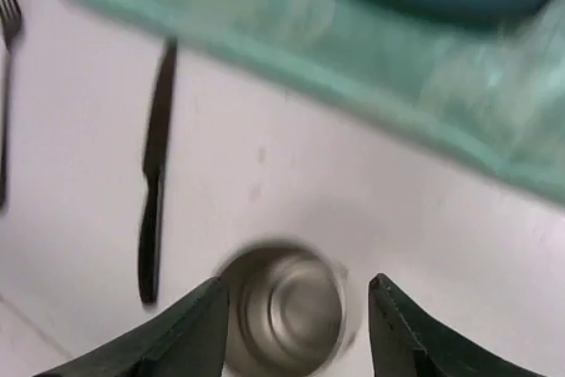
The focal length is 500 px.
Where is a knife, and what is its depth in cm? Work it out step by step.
Pixel: (154, 159)
Edge pixels: (144, 303), (164, 48)
Span in the image = sqrt((164 - 144)^2 + (303 - 48)^2) = 256 px
Real span: about 20.0 cm
Depth = focal length * real span / span in the image = 500 * 20.0 / 256 = 39.1 cm
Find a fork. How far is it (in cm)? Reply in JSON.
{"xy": [9, 11], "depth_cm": 44.3}
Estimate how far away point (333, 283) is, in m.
0.32
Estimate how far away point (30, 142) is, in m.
0.42
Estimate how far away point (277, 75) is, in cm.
36.0
